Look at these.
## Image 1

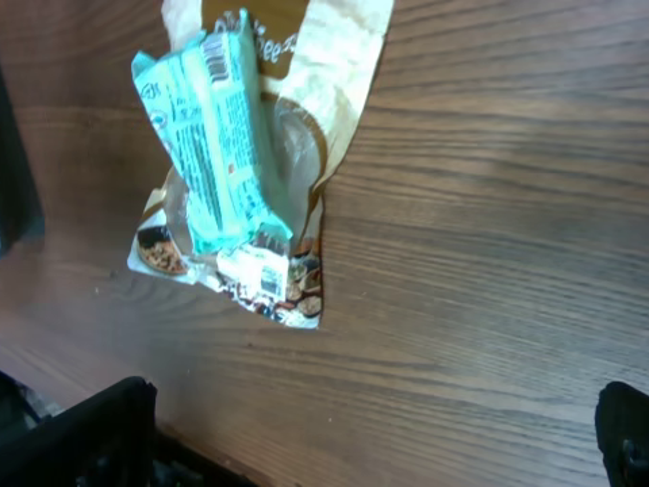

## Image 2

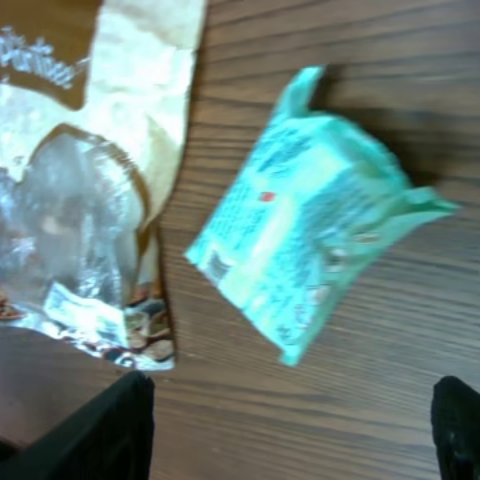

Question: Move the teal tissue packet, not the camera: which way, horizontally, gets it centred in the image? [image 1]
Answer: Right.

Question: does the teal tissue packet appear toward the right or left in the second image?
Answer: Right.

